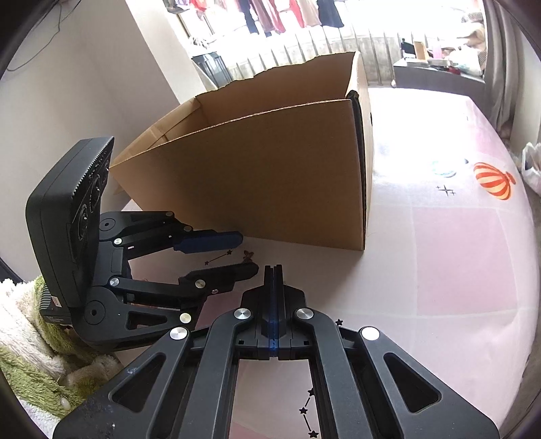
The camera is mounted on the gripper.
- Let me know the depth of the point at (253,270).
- approx. 16.6 cm
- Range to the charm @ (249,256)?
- approx. 18.6 cm
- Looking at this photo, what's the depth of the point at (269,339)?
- approx. 7.0 cm
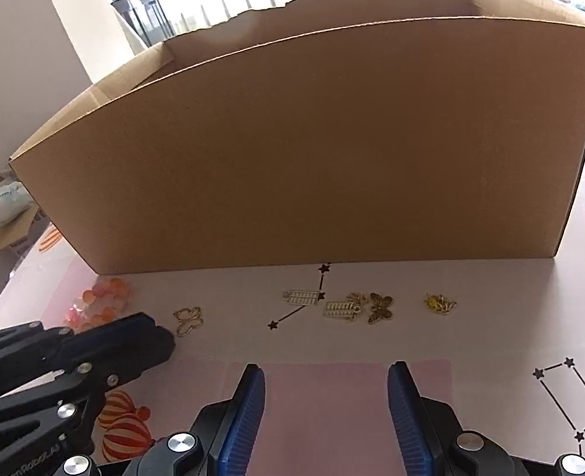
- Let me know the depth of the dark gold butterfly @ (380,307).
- approx. 15.7 cm
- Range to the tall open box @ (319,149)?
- approx. 13.3 cm
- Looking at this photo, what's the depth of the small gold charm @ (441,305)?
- approx. 14.7 cm
